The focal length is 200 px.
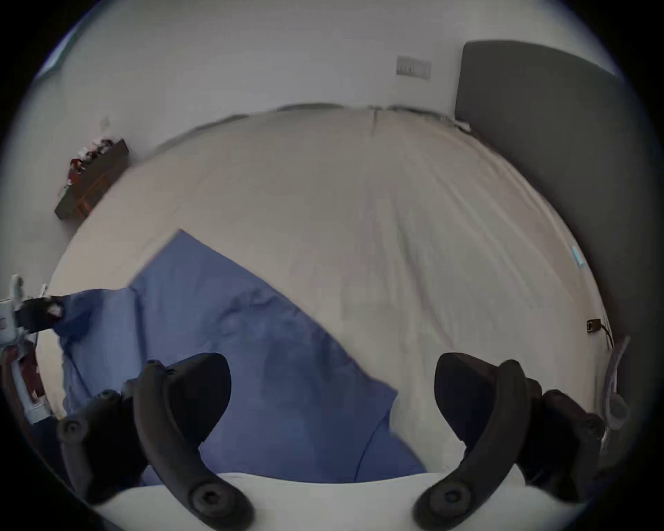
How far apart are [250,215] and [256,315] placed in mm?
156

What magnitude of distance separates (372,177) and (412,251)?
15.9cm

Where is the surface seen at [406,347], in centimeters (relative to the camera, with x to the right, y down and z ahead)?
(6.4, 7.0, 15.3)

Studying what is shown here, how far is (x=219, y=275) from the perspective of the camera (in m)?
0.210

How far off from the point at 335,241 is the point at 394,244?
6.9cm

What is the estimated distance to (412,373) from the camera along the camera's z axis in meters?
0.140

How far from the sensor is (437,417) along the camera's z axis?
0.114 m

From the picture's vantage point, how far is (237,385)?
5.56 inches

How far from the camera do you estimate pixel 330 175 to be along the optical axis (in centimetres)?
31.1

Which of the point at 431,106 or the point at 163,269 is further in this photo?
the point at 431,106

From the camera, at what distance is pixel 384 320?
169 mm

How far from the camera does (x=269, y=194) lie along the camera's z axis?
0.962 ft

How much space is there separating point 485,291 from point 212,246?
1.132 feet

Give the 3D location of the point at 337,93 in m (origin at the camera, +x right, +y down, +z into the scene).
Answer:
(0.025, -0.873, 0.742)

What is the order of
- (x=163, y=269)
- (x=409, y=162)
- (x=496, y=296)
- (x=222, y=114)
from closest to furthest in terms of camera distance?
(x=496, y=296), (x=163, y=269), (x=409, y=162), (x=222, y=114)

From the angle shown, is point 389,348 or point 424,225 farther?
point 424,225

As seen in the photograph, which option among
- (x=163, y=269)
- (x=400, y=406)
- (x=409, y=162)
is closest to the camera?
(x=400, y=406)

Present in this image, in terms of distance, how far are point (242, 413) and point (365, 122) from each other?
69.8cm

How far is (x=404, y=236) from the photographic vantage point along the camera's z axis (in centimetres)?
22.4

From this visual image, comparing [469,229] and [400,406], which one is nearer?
[400,406]

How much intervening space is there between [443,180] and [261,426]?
42.1 cm

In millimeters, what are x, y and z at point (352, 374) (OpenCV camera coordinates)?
(17, 89, 145)

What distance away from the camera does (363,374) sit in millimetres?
145
